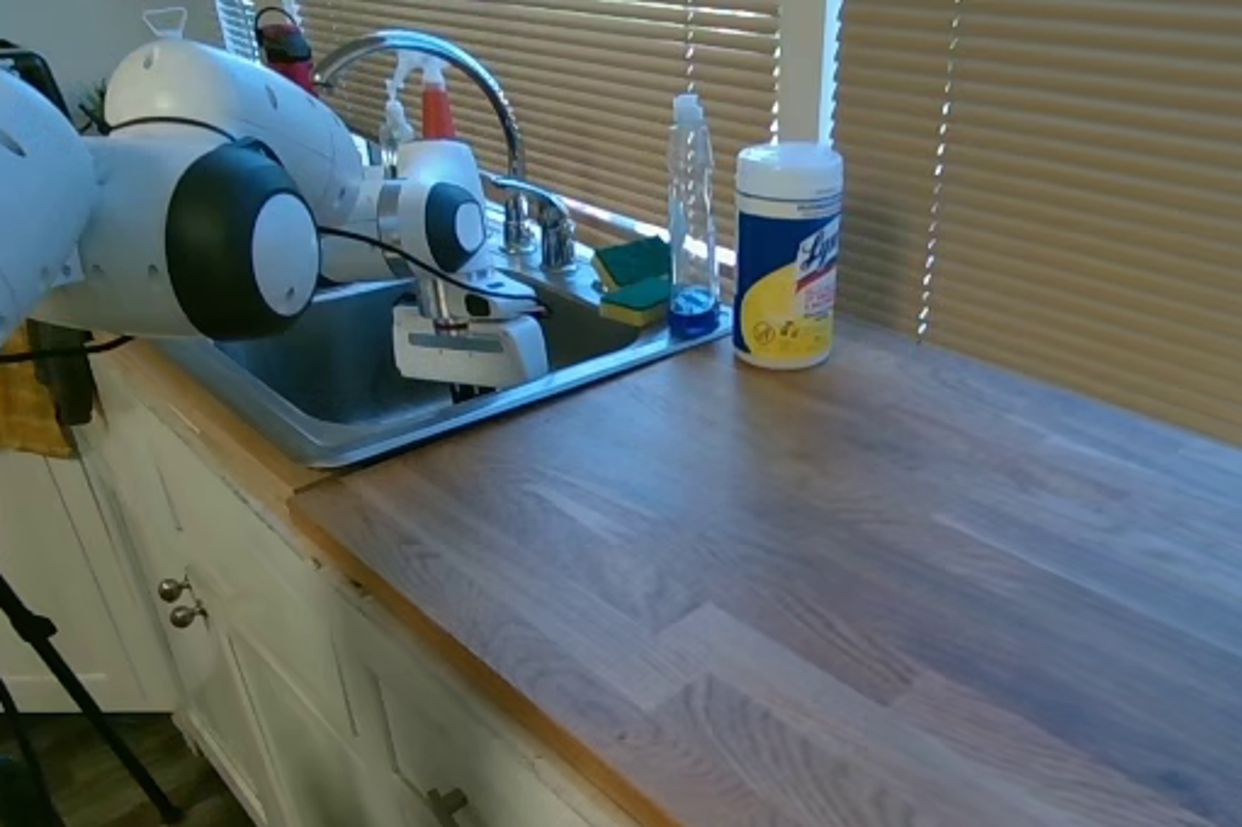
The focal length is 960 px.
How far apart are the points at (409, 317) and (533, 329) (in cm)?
16.0
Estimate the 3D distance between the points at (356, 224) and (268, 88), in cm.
27.9
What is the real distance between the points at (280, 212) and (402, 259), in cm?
37.8
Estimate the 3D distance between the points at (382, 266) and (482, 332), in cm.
13.3
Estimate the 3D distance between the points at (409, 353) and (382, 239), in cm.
21.8
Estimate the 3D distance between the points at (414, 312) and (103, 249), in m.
0.57
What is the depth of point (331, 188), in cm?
67.4
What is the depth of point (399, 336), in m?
1.09
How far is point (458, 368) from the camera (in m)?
1.06
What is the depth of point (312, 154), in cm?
64.7
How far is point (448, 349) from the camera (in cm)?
105.4
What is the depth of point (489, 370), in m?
1.03
